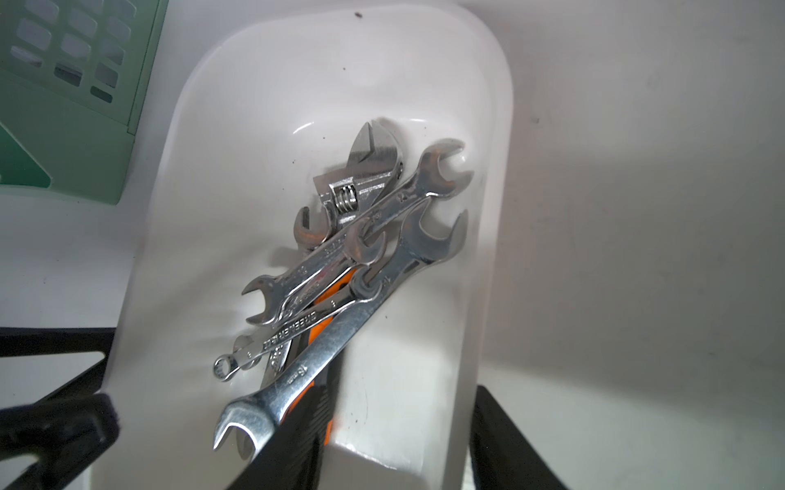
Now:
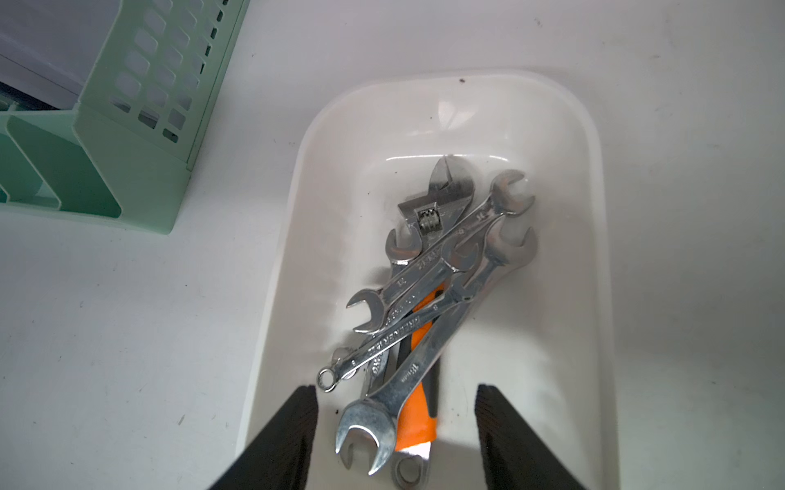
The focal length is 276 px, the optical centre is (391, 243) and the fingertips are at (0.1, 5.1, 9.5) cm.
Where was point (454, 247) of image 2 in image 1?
[361, 234]
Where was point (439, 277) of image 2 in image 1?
[344, 267]
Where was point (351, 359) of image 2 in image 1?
[248, 350]
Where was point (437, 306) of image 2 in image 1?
[335, 301]
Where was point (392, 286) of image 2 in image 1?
[292, 274]
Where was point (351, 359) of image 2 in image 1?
[247, 350]
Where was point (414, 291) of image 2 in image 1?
[316, 282]
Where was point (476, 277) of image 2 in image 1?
[384, 271]
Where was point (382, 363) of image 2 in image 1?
[282, 357]
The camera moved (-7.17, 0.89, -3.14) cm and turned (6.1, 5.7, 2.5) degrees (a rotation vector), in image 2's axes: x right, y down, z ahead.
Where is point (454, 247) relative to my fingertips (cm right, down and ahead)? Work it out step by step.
Match in image 1: (361, 234)
Lens distortion: small
Without the rotation = (361, 234) rotated by (-6.1, -5.7, -2.5) degrees = (333, 265)
Shift in x = 333 − 454 = -121 px
Pixels from centre = 333 − 391 = -58 px
Depth = (focal length × move right − pixels from centre × move ahead) / shift = (276 × (-7.17) − (-58) × (-3.14)) / (-121) = (-1978.92 − 182.12) / (-121) = -2161.04 / (-121) = 17.9 cm
Right of the camera = (x − centre x) × depth / focal length = (454 − 391) × 17.9 / 276 = 4.1 cm
Down from the camera = (y − centre y) × depth / focal length = (247 − 243) × 17.9 / 276 = 0.3 cm
Offset = (right, down, depth) − fingertips = (4.1, 0.3, 17.9) − (0.1, 5.1, 9.5) = (4.0, -4.8, 8.4) cm
Is that point where the fingertips would close? no
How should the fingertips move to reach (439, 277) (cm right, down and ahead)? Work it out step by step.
Match in image 1: (344, 267)
Lens distortion: small
Without the rotation = (344, 267) rotated by (-6.1, -5.7, -2.5) degrees = (316, 301)
Shift in x = 316 − 439 = -123 px
Pixels from centre = 316 − 391 = -75 px
Depth = (focal length × move right − pixels from centre × move ahead) / shift = (276 × (-7.17) − (-75) × (-3.14)) / (-123) = (-1978.92 − 235.5) / (-123) = -2214.42 / (-123) = 18.0 cm
Right of the camera = (x − centre x) × depth / focal length = (439 − 391) × 18.0 / 276 = 3.1 cm
Down from the camera = (y − centre y) × depth / focal length = (277 − 243) × 18.0 / 276 = 2.2 cm
Offset = (right, down, depth) − fingertips = (3.1, 2.2, 18.0) − (0.1, 5.1, 9.5) = (3.0, -2.9, 8.5) cm
Is that point where the fingertips would close? no
